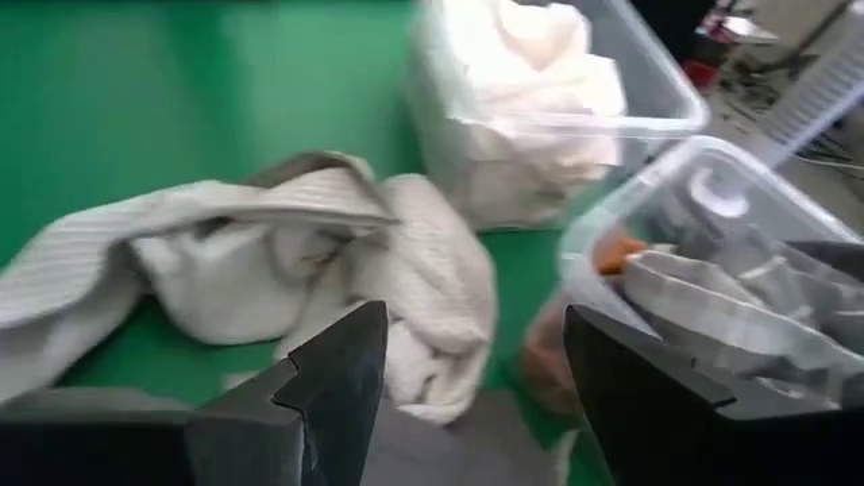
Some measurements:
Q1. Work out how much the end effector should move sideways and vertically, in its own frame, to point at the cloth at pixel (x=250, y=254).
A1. 124 millimeters to the left, then 42 millimeters down

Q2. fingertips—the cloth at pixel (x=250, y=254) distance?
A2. 198 millimeters

